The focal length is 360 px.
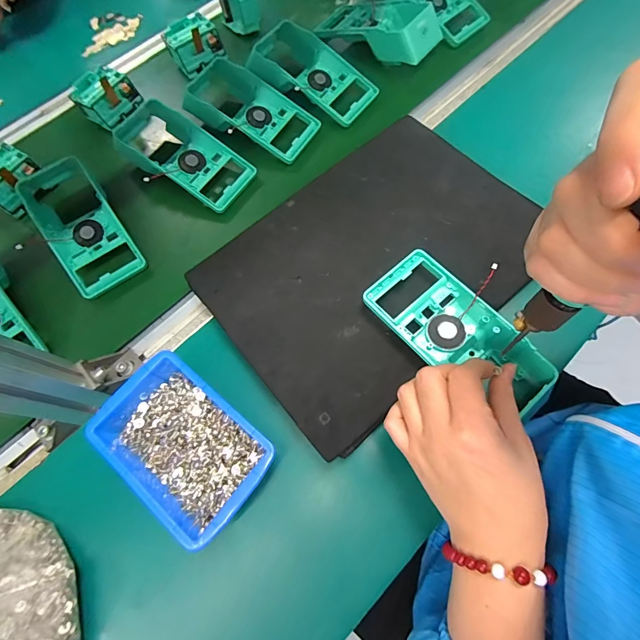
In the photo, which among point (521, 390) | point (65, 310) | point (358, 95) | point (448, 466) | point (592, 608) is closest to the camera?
point (592, 608)

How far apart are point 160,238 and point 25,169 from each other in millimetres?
214

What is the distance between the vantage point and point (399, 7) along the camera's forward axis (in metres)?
0.53

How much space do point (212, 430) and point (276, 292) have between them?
0.15m

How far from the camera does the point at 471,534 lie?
0.23m

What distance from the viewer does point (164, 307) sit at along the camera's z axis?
42.0cm

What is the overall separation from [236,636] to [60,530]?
0.18 m

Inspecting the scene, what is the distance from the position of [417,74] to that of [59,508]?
2.280ft

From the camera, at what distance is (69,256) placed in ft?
1.39

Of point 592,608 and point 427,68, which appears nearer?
point 592,608

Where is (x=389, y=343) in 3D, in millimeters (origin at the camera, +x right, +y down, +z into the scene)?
(67, 23, 345)

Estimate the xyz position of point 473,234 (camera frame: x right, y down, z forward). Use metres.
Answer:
(0.165, -0.092, 0.385)

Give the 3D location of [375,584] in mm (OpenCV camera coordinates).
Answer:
(49, 233, 314)

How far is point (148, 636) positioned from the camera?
298mm

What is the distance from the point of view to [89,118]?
530 mm

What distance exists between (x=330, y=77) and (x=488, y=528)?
22.30 inches

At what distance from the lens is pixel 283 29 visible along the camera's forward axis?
527 mm

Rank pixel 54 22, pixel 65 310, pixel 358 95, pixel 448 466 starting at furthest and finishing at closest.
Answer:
pixel 54 22 > pixel 358 95 > pixel 65 310 > pixel 448 466

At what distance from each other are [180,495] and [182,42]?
615 mm

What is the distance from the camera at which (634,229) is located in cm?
13.6

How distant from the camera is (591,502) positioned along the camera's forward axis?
0.718ft

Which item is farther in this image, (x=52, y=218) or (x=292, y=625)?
(x=52, y=218)

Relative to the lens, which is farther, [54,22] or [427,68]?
[54,22]
